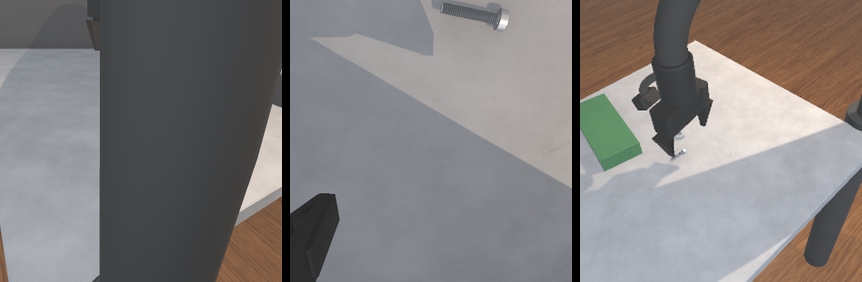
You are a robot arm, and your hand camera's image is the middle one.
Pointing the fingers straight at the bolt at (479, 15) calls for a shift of 0.6 inches right and 2.1 inches up.
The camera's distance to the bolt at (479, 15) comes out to 5.7 inches.
